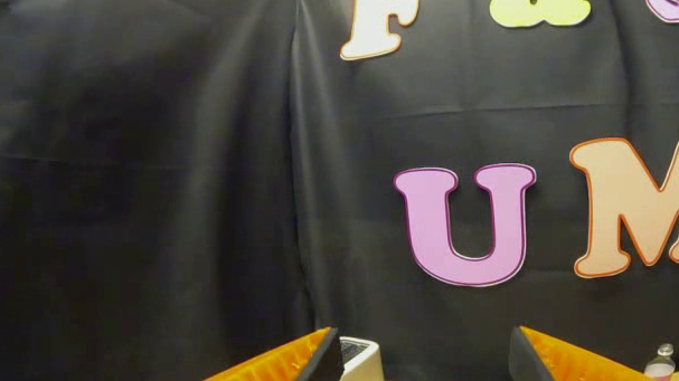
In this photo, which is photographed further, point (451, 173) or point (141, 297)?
point (451, 173)

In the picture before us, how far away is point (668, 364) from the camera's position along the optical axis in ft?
1.145

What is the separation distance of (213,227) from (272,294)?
234mm

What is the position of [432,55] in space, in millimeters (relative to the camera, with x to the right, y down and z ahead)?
(201, -352, 743)

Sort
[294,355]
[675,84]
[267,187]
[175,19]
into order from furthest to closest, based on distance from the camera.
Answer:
[267,187] → [175,19] → [675,84] → [294,355]

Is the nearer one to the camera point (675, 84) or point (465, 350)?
point (675, 84)

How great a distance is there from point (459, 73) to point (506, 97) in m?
0.125

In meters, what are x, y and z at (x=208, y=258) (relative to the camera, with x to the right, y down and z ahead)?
(-0.267, 0.153, 0.673)

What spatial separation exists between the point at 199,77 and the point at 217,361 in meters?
0.664

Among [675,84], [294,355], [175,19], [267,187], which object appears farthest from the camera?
[267,187]

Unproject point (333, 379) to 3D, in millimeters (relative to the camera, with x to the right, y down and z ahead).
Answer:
(-8, 93, 137)

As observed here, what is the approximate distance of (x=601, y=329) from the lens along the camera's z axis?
1.767 ft

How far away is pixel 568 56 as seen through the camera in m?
0.576

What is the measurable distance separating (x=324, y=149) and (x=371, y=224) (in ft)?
0.800

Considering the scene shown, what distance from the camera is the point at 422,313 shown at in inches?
29.79

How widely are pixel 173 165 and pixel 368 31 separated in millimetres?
597

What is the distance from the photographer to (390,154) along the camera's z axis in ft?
2.608

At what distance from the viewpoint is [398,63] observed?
788 millimetres

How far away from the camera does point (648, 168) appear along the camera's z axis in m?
0.494

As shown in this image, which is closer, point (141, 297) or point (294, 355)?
point (294, 355)

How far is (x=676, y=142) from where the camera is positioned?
1.498 feet

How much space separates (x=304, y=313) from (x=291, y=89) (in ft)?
2.245

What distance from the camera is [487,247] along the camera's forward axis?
0.681 m
